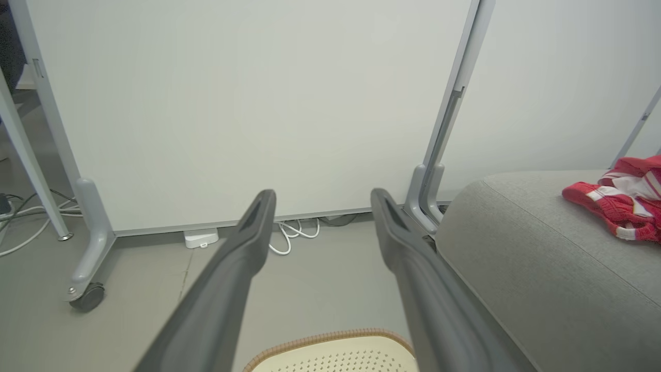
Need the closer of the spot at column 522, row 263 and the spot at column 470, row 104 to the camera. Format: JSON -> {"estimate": "spot at column 522, row 263"}
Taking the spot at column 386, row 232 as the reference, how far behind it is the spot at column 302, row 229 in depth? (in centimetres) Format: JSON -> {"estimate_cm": 78.9}
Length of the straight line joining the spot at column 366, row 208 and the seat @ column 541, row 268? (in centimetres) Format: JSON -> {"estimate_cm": 52.2}
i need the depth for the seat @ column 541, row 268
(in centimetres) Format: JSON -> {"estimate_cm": 42.0}
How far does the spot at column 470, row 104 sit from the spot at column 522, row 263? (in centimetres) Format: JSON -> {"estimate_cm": 52.7}
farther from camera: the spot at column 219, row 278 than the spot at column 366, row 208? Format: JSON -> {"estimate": false}
